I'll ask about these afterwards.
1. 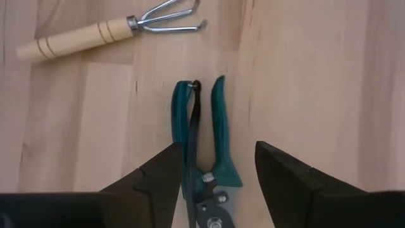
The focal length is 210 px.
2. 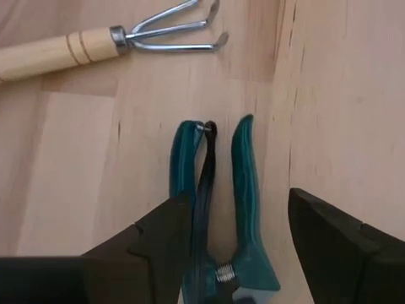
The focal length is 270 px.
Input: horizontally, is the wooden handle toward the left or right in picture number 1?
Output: left
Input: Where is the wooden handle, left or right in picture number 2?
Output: left
